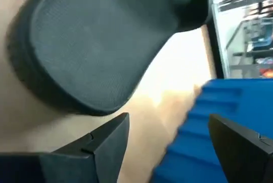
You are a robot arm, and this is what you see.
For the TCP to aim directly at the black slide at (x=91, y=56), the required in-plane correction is 50 millimeters to the left and 42 millimeters up.
